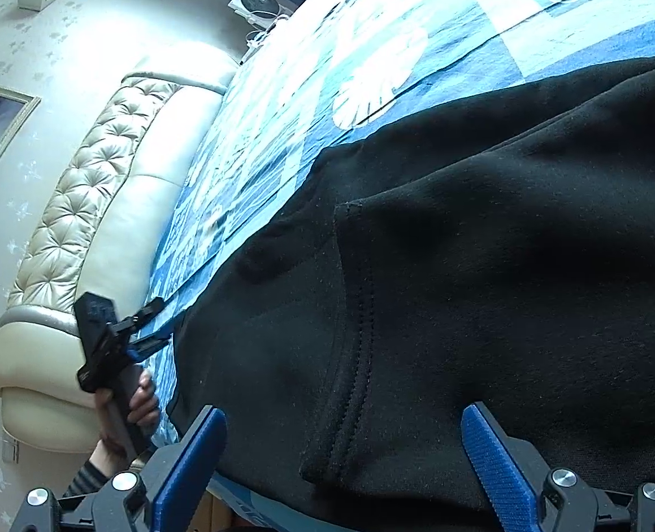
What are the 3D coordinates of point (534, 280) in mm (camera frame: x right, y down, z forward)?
(61, 3, 89)

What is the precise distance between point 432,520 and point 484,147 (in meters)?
0.143

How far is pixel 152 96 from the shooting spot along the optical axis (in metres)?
1.352

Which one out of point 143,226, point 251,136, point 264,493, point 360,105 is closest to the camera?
point 264,493

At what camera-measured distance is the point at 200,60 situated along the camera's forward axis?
1.500m

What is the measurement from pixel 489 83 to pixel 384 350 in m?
0.155

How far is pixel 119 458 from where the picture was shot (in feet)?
1.044

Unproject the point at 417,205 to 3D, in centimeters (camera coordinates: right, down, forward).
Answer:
(3.3, -2.3, 12.2)

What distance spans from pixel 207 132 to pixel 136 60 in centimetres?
93.7

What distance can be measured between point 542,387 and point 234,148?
766mm

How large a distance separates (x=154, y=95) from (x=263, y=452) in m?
1.717

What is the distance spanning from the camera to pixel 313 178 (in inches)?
9.22

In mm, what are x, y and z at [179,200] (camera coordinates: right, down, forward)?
(-540, -256, 1175)

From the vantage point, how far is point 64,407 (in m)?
0.800

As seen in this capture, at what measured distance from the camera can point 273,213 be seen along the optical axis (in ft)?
1.104

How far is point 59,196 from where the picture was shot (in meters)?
1.047

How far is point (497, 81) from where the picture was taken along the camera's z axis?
15.4 centimetres

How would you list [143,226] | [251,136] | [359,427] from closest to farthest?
1. [359,427]
2. [251,136]
3. [143,226]

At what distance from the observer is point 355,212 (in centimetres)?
13.9

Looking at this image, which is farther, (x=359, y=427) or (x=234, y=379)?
(x=234, y=379)

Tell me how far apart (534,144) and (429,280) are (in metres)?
0.062

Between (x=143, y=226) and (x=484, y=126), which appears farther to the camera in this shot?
(x=143, y=226)

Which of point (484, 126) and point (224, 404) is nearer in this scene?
point (484, 126)
